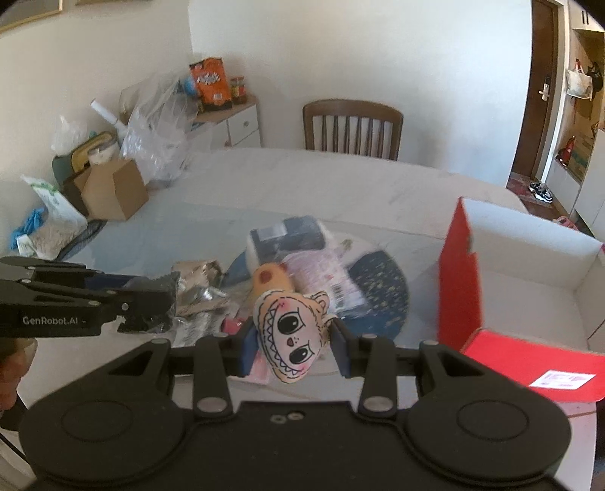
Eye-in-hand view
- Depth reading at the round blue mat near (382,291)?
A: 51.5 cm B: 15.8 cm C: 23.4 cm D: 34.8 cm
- D
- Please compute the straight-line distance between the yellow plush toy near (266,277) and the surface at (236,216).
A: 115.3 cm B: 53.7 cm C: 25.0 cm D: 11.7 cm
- C
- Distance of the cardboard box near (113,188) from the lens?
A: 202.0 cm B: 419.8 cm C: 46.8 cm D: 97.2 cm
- C
